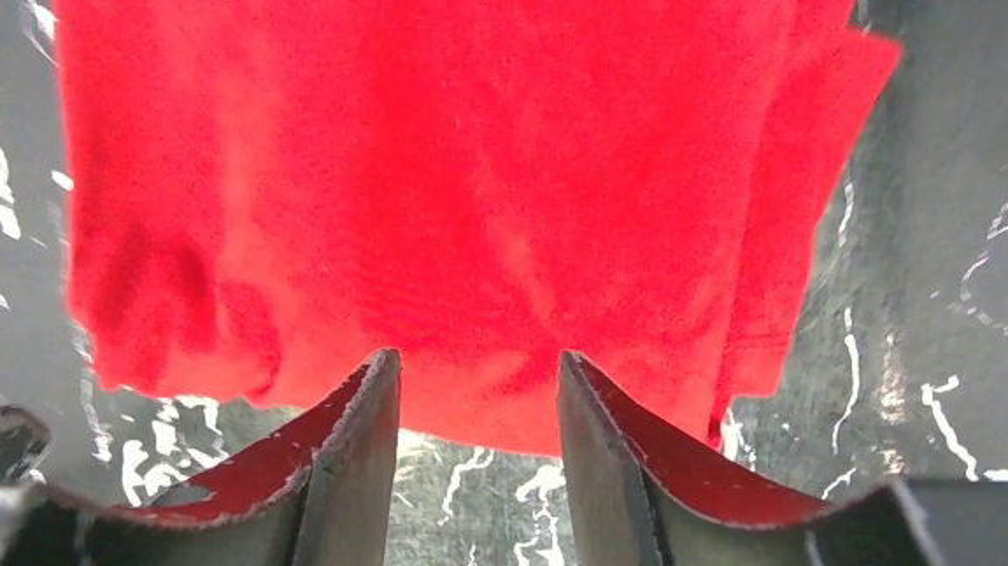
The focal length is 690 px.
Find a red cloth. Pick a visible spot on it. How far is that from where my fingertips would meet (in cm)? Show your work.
Where the fingertips would meet: pixel (475, 368), depth ≈ 14.9 cm
Red cloth: pixel (479, 113), depth ≈ 20.2 cm
Forward = object depth - fingertip depth = 20.2 - 14.9 = 5.3 cm
Right of the fingertips ≈ 0.0 cm
Down from the fingertips ≈ -6.8 cm
Distance = sqrt(forward^2 + right^2 + down^2) = sqrt(5.3^2 + 0.0^2 + (-6.8)^2) = 8.6 cm
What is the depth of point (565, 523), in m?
0.27
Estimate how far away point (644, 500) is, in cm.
7.5
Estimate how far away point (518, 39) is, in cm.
19.4
